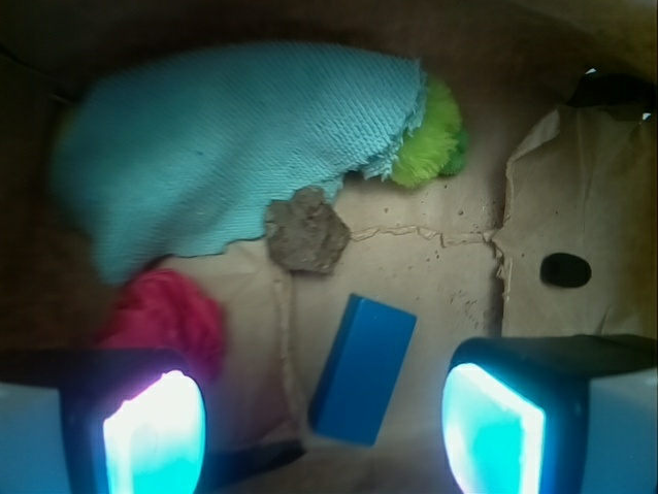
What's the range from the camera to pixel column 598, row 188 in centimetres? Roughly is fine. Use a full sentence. The distance between the lens and pixel column 598, row 188 is 17 cm.
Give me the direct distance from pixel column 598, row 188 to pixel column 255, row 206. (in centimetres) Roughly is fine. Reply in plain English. Straight-line distance, pixel column 598, row 188 to pixel column 255, row 206: 17 cm.
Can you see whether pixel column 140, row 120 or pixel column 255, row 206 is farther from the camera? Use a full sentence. Between pixel column 140, row 120 and pixel column 255, row 206, the object deeper in the scene is pixel column 255, row 206.
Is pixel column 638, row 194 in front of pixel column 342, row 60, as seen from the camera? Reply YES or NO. NO.
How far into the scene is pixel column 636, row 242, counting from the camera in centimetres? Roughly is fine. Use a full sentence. Relative to the camera, pixel column 636, row 242 sits at a depth of 16 cm.
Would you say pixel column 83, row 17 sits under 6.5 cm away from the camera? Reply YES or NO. NO.
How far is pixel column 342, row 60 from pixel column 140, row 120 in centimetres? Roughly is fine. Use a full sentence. The actual distance between pixel column 342, row 60 and pixel column 140, row 120 is close to 7 cm.
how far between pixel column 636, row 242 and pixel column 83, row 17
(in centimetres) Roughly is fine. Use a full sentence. Between pixel column 636, row 242 and pixel column 83, row 17, the distance is 24 cm.
